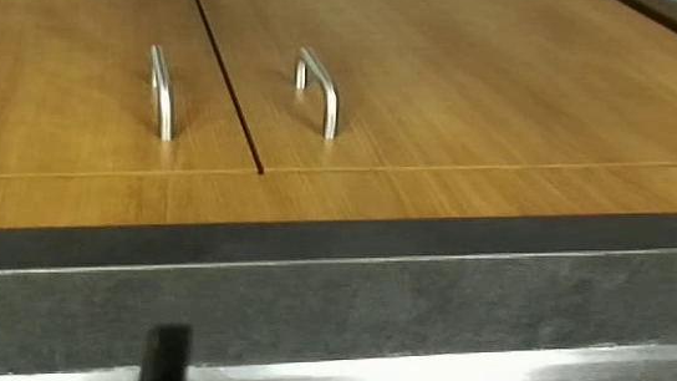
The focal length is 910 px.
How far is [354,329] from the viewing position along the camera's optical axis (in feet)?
1.357

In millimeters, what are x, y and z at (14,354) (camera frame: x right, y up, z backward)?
(-142, -71, -386)

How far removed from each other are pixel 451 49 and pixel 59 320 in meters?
0.448

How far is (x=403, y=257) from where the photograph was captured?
0.403m

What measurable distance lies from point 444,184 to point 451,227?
0.090 metres

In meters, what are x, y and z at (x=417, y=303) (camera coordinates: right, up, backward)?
(0.036, -0.051, -0.414)

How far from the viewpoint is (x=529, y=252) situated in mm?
417

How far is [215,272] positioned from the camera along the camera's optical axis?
0.386 meters

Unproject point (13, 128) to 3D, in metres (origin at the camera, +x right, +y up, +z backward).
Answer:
(-0.195, 0.037, -0.541)

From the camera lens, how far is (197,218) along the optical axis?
1.491 feet

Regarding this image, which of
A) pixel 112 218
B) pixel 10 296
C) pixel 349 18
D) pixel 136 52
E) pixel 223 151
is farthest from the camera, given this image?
pixel 349 18

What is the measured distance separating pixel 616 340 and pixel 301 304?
162 mm

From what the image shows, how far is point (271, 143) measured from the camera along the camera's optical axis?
0.550 m

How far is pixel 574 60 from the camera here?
0.740 meters

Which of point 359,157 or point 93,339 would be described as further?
point 359,157

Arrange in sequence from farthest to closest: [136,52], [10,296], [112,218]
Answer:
1. [136,52]
2. [112,218]
3. [10,296]

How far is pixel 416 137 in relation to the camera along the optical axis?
57.4 centimetres

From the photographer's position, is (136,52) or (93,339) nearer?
(93,339)

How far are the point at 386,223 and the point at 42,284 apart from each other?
0.156 metres

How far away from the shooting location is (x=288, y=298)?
1.311 feet

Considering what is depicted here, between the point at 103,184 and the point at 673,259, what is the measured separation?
0.287 metres

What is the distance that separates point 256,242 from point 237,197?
0.084 metres

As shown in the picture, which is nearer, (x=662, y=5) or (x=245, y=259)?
(x=245, y=259)
